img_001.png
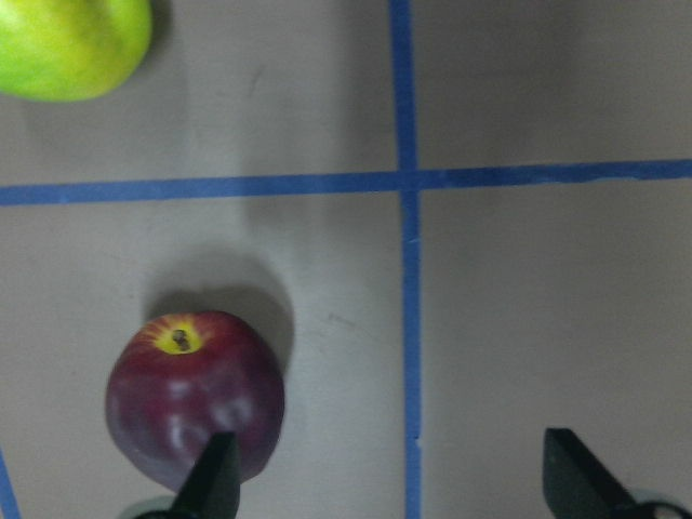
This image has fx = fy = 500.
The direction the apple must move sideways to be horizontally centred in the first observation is right.
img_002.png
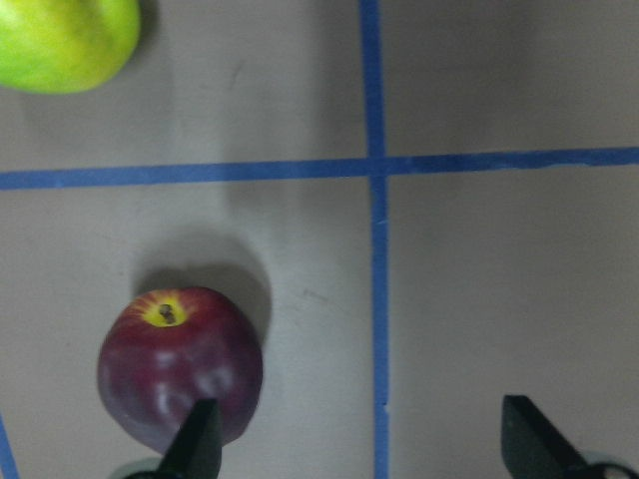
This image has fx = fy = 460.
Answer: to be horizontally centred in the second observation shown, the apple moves right.
